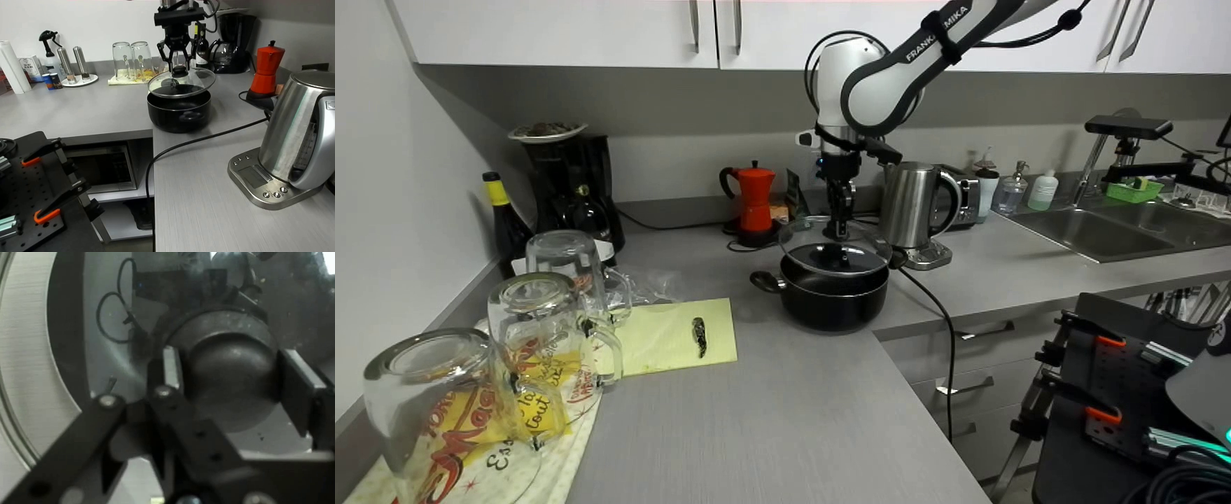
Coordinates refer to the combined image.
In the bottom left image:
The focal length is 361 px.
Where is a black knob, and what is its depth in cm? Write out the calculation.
Pixel: (231, 366)
Opposite edges: (212, 311), (250, 426)
Apparent size = sqrt((250 - 212)**2 + (426 - 311)**2) = 121 px
Actual size ~ 5.6 cm
Distance from the camera = focal length * actual size / apparent size = 361 * 5.6 / 121 = 16.7 cm
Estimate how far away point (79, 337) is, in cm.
21.1
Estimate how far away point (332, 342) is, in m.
0.210
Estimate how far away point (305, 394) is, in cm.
13.7
